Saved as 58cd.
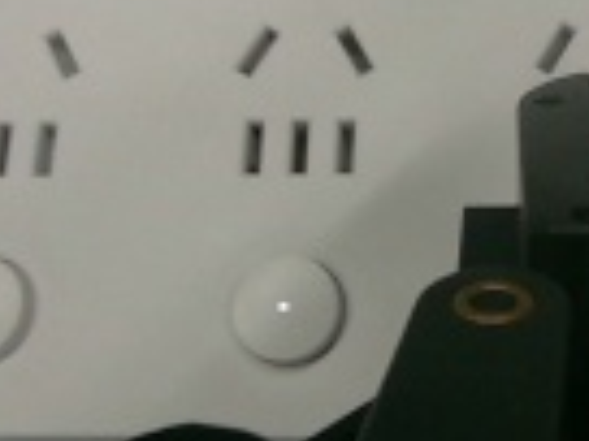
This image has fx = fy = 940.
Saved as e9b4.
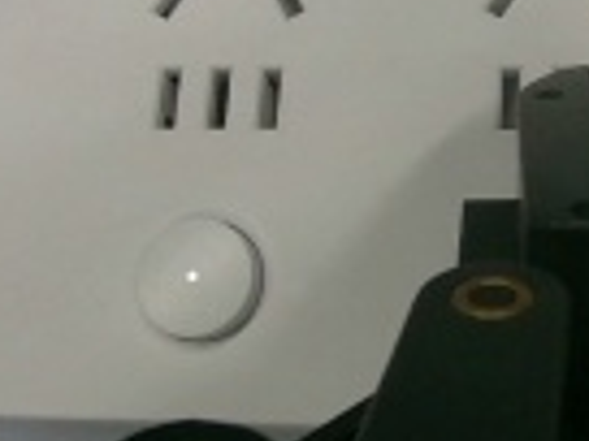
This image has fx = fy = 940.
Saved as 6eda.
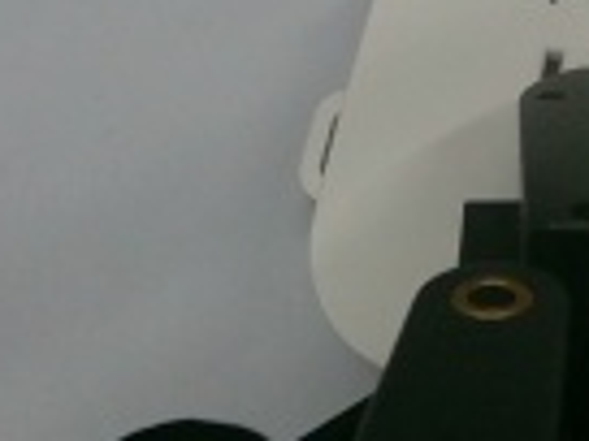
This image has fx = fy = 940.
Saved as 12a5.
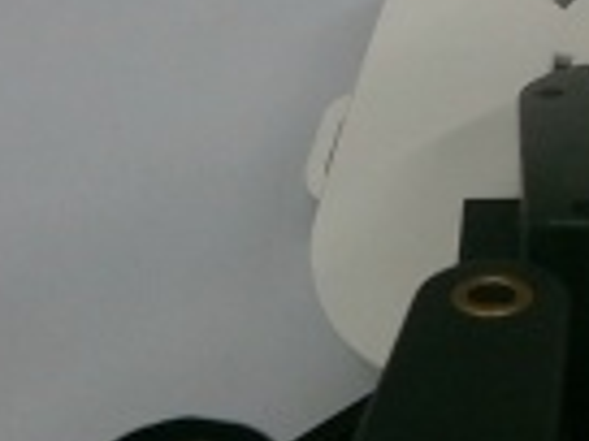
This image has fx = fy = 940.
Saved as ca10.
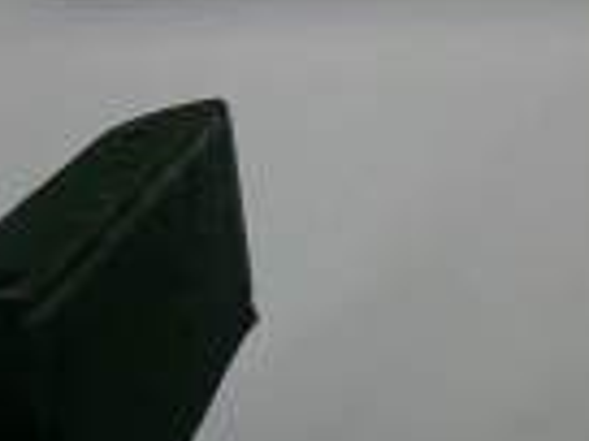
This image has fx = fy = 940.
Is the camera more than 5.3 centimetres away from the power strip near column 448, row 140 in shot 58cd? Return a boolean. True
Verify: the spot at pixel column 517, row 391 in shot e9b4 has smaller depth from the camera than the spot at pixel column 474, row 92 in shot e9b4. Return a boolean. True
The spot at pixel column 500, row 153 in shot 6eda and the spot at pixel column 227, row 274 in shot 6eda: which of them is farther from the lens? The spot at pixel column 227, row 274 in shot 6eda.
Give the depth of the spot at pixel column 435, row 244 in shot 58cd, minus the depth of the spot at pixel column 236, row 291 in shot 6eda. -2.5 centimetres.
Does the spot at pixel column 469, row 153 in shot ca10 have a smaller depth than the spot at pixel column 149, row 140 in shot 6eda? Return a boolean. False
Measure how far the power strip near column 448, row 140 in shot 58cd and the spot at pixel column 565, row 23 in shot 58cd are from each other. Around 2.4 centimetres.
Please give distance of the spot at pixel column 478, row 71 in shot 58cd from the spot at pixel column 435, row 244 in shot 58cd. Around 2.6 centimetres.
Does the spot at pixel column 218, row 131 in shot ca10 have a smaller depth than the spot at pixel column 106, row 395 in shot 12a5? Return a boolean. True
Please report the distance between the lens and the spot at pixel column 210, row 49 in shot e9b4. Around 12.5 centimetres.
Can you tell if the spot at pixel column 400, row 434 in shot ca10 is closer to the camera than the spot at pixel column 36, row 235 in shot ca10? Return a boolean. False
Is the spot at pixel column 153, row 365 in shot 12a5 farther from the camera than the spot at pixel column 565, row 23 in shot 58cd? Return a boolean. True
